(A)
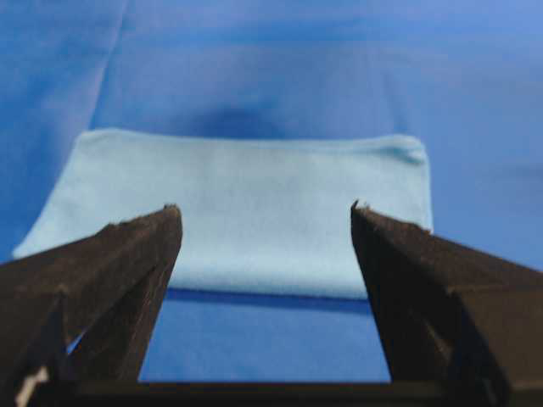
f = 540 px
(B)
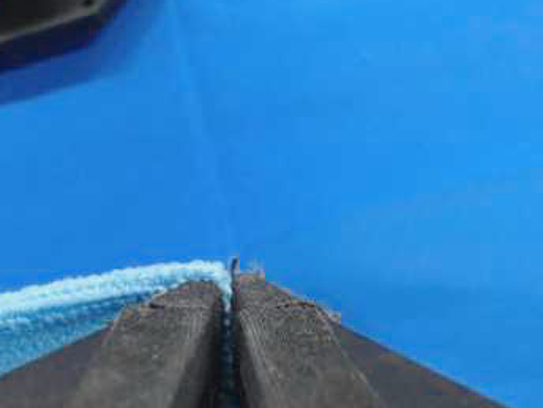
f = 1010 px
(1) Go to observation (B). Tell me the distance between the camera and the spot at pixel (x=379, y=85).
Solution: 34.0 cm
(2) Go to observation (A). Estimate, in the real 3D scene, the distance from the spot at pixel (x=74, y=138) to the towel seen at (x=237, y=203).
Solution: 17.3 cm
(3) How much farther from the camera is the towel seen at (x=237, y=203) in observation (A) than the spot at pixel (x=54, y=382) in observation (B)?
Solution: 30.2 cm
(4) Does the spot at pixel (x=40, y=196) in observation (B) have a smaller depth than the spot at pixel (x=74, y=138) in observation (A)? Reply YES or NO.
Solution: YES
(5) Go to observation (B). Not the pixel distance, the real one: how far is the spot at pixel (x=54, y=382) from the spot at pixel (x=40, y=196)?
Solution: 24.0 cm
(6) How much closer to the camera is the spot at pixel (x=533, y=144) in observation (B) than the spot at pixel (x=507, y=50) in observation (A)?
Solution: 19.5 cm
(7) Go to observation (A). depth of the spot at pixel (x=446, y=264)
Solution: 10.7 cm
